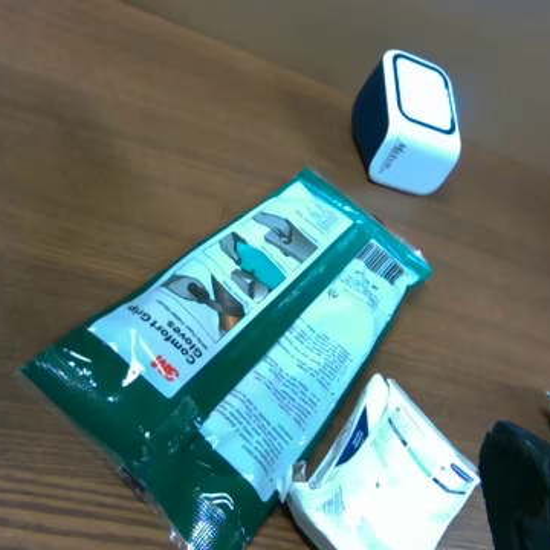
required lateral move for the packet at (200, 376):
Left
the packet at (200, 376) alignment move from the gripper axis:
1.5 centimetres left / 9.5 centimetres down
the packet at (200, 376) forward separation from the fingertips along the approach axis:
14.7 centimetres
